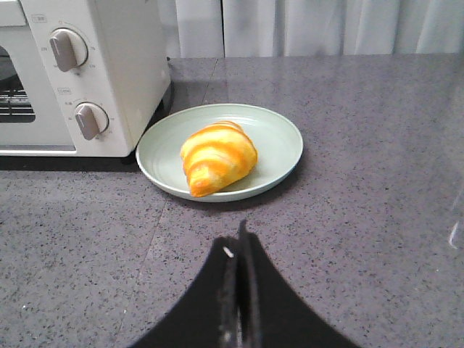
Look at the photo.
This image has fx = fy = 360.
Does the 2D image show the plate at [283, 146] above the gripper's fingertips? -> Yes
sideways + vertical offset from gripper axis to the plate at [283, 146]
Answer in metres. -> Right: 0.060 metres; down: 0.060 metres
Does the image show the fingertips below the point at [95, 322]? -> No
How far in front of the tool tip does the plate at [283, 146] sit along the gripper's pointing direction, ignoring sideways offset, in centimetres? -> 32.1 centimetres
